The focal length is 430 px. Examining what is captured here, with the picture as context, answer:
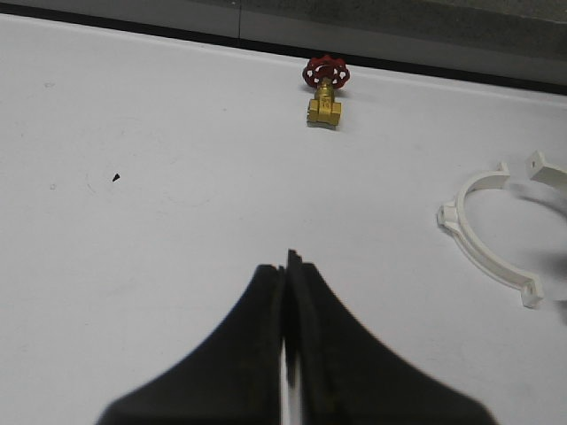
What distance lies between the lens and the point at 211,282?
0.34m

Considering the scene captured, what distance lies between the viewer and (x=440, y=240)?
39.5 centimetres

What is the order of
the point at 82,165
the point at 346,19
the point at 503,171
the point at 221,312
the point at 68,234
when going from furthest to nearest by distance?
1. the point at 346,19
2. the point at 503,171
3. the point at 82,165
4. the point at 68,234
5. the point at 221,312

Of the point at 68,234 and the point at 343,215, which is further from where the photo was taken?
the point at 343,215

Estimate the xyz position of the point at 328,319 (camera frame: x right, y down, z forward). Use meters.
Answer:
(0.009, 0.026, 0.089)

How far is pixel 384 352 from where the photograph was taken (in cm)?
7.6

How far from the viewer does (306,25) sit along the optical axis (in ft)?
1.71

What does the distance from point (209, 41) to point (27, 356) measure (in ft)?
1.32

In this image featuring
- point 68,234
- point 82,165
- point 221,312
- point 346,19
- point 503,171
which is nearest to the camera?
point 221,312

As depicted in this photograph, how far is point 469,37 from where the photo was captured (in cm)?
50.7

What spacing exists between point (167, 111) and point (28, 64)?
0.540ft

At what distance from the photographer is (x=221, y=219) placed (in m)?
0.38

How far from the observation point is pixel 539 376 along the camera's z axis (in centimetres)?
32.6

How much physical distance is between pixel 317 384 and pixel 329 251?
307 millimetres

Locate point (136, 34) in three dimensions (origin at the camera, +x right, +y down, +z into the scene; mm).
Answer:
(-180, -193, 534)

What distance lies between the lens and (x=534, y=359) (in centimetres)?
33.4

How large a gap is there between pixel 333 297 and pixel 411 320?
0.27 meters

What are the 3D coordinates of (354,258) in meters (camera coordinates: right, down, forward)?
(0.061, 0.056, 0.373)

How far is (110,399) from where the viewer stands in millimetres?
281

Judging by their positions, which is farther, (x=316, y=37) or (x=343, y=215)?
(x=316, y=37)

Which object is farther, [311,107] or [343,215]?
[311,107]

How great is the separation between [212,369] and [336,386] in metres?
0.02

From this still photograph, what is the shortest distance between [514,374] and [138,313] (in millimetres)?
281
